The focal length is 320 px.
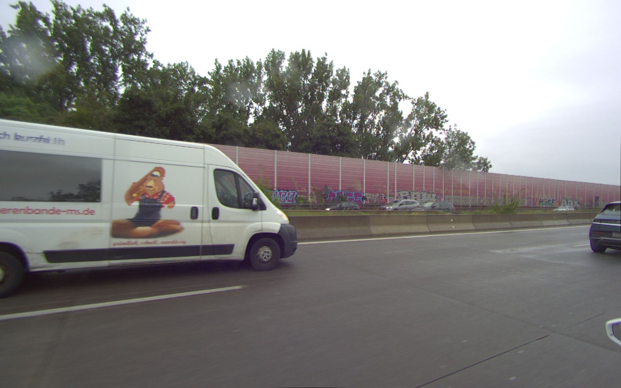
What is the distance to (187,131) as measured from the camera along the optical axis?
116 ft

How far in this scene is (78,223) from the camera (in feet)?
16.0

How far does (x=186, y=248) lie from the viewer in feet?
18.8

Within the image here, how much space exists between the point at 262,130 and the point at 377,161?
14.6 meters

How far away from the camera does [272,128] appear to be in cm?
3671

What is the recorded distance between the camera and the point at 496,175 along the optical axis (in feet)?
173

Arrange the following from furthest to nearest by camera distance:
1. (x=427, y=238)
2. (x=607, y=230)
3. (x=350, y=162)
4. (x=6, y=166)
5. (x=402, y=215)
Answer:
(x=350, y=162)
(x=402, y=215)
(x=427, y=238)
(x=607, y=230)
(x=6, y=166)

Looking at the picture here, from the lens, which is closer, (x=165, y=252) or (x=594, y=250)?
(x=165, y=252)

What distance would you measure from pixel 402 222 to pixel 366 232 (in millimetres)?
2207

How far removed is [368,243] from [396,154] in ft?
145

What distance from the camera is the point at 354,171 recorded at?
37719 millimetres

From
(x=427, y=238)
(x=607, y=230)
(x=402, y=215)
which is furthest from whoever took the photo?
(x=402, y=215)

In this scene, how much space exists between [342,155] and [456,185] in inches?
826

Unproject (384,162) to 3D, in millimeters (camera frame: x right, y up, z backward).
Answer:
(9042, 4120, -40142)

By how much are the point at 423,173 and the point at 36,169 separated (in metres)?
43.7

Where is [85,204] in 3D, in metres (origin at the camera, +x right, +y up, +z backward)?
(-3.53, -0.12, -4.95)

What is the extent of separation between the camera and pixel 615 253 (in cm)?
912

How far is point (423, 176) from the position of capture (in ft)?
144

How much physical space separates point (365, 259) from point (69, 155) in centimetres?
596

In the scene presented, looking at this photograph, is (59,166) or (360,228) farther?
(360,228)

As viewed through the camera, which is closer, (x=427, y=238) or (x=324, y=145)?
(x=427, y=238)

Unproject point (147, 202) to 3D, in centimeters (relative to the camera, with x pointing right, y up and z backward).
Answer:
(-282, -10, -542)

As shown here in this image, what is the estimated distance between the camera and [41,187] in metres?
4.65
